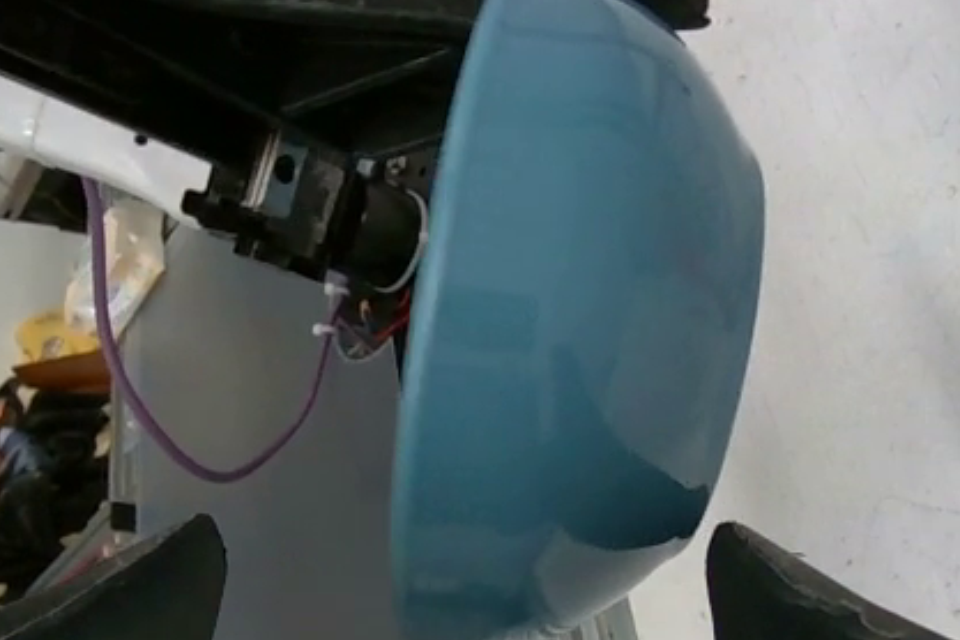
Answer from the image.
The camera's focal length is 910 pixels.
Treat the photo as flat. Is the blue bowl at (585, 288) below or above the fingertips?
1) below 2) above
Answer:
2
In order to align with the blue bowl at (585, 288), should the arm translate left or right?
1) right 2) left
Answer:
1
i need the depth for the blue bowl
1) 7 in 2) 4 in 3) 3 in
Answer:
2
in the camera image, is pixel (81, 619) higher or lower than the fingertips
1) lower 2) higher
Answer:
1
